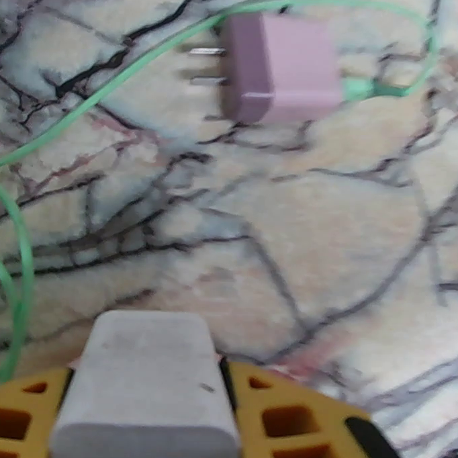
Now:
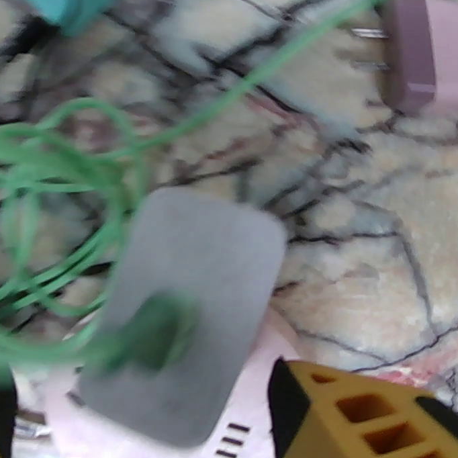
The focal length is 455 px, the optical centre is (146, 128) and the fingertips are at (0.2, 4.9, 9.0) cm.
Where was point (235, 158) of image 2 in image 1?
[80, 175]
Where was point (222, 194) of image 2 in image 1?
[69, 209]
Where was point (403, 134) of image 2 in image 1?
[245, 144]
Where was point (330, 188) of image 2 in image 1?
[174, 197]
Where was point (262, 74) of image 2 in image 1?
[104, 94]
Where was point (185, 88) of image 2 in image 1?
[30, 111]
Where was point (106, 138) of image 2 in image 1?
out of view
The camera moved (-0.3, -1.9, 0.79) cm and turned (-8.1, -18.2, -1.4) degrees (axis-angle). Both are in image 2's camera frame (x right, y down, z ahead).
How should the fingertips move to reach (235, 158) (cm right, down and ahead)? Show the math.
In image 1: (80, 175)
Lens distortion: small
Without the rotation = (80, 175) rotated by (8.1, 18.2, 1.4) degrees = (226, 110)
Disparity in y = 110 - 158 = -48 px
Pixels from centre = 110 - 128 = -18 px
Depth = (focal length * move down - pixels from centre * move ahead) / disparity = (455 * (-1.9) - (-18) * 0.79) / (-48) = (-864.5 - (-14.22)) / (-48) = -850.28 / (-48) = 17.7 cm
Right of the camera = (x - centre x) * depth / focal length = (235 - 146) * 17.7 / 455 = 3.5 cm
Down from the camera = (y - centre y) * depth / focal length = (158 - 128) * 17.7 / 455 = 1.2 cm
From the fingertips = (right, down, depth) - fingertips = (3.5, 1.2, 17.7) - (0.2, 4.9, 9.0) = (3.3, -3.7, 8.7) cm
Would closing now pinch that exact spot? no
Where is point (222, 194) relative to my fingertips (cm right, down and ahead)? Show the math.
In image 1: (69, 209)
Lens distortion: small
Without the rotation = (69, 209) rotated by (8.1, 18.2, 1.4) degrees = (214, 143)
Disparity in y = 143 - 194 = -51 px
Pixels from centre = 143 - 128 = 15 px
Depth = (focal length * move down - pixels from centre * move ahead) / disparity = (455 * (-1.9) - 15 * 0.79) / (-51) = (-864.5 - 11.85) / (-51) = -876.35 / (-51) = 17.2 cm
Right of the camera = (x - centre x) * depth / focal length = (222 - 146) * 17.2 / 455 = 2.9 cm
Down from the camera = (y - centre y) * depth / focal length = (194 - 128) * 17.2 / 455 = 2.5 cm
From the fingertips = (right, down, depth) - fingertips = (2.9, 2.5, 17.2) - (0.2, 4.9, 9.0) = (2.7, -2.4, 8.2) cm
Would closing now pinch that exact spot? no
